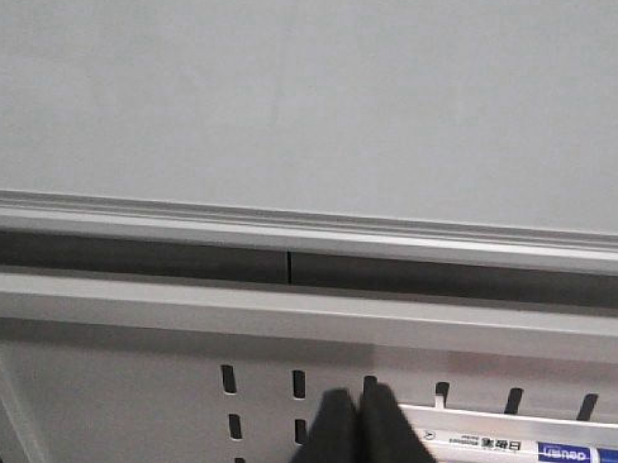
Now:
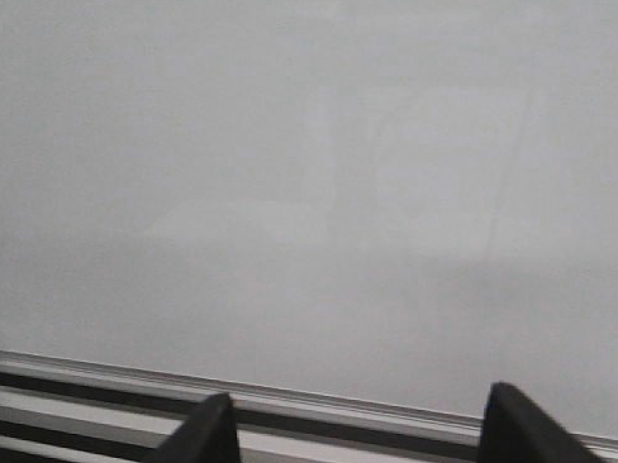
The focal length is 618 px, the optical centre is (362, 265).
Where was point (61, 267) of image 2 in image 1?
out of view
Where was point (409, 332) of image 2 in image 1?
[134, 85]
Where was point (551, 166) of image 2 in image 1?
out of view
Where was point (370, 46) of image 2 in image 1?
out of view
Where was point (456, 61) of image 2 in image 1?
out of view
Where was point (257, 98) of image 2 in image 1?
out of view
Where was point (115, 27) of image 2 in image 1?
out of view
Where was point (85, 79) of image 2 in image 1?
out of view
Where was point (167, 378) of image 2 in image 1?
out of view
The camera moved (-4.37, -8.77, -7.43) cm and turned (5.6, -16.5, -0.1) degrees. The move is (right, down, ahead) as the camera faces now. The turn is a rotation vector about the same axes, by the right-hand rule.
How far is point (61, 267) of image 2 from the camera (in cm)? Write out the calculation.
In image 1: out of view, so can't triangulate
Depth by eye ≈ 41.5 cm
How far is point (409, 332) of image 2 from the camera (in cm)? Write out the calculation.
In image 1: (134, 85)
Lens distortion: small
With the camera's turn undone = (134, 85) rotated by (-5.6, 16.5, 0.1) degrees = (325, 158)
Disparity in y = 158 − 332 = -174 px
Pixels from centre = 158 − 265 = -107 px
Depth = (focal length × move down − pixels from centre × move ahead) ÷ disparity = (618 × (-8.77) − (-107) × (-7.43)) ÷ (-174) = (-5419.86 − 795.01) ÷ (-174) = -6214.87 ÷ (-174) = 35.7 cm
